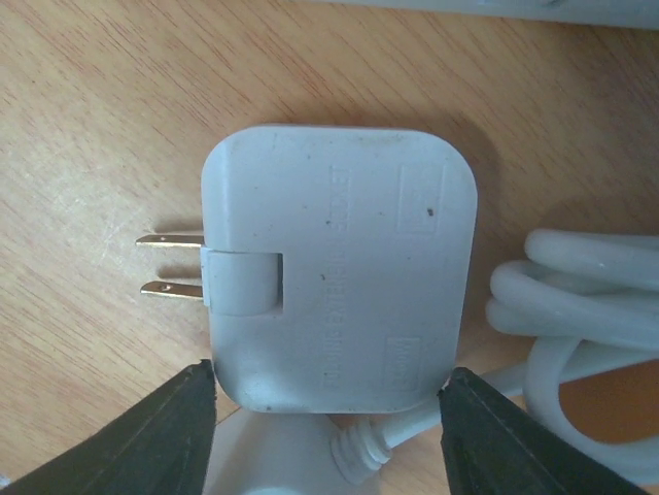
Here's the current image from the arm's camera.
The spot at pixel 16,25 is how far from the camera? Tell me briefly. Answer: Seen from the camera, the spot at pixel 16,25 lies at a depth of 8.3 cm.
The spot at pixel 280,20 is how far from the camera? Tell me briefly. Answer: Seen from the camera, the spot at pixel 280,20 lies at a depth of 8.4 cm.
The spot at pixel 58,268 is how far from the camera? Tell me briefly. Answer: Seen from the camera, the spot at pixel 58,268 lies at a depth of 9.9 cm.
